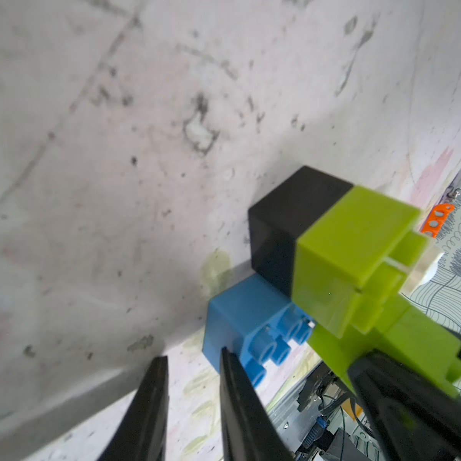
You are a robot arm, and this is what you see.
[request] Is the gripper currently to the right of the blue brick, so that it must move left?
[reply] no
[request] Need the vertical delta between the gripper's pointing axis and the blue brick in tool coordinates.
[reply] 0.020m up
